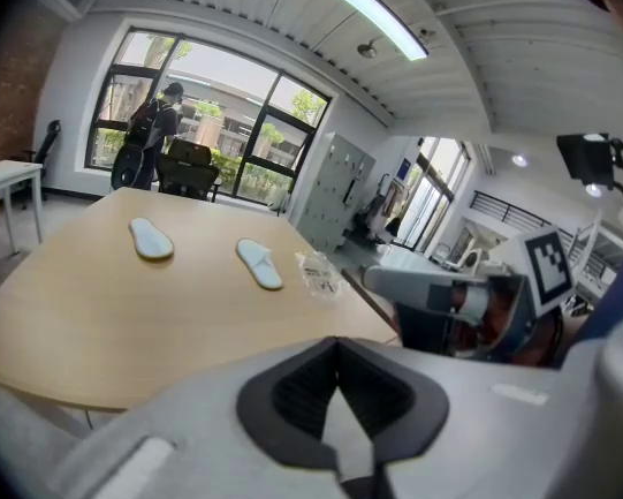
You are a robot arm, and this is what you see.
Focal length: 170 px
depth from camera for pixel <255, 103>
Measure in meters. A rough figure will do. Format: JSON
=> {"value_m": 2.1}
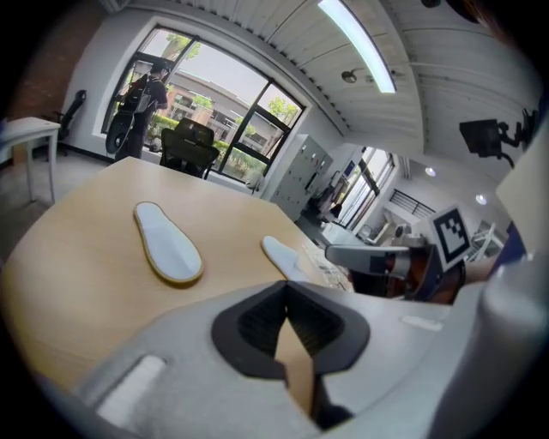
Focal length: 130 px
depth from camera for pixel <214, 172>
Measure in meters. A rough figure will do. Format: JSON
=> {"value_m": 2.3}
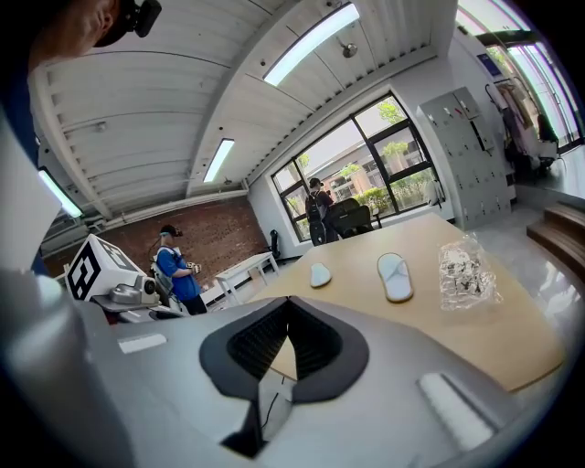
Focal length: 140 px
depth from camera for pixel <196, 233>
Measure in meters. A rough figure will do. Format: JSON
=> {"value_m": 3.0}
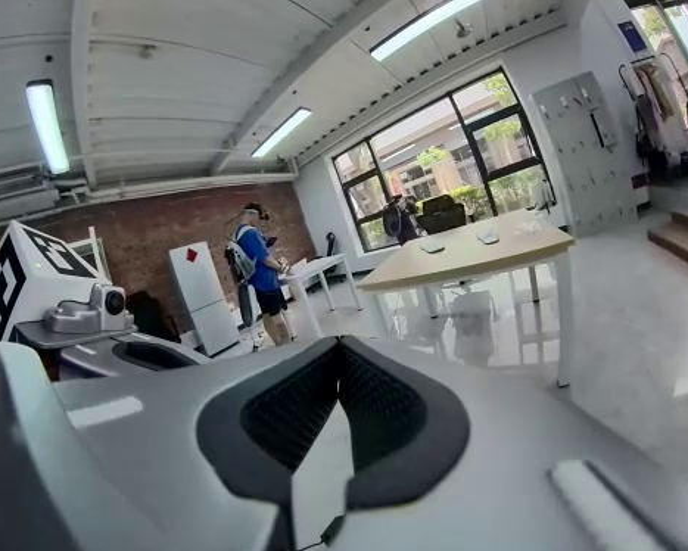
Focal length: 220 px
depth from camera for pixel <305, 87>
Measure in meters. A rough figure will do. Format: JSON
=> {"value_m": 2.0}
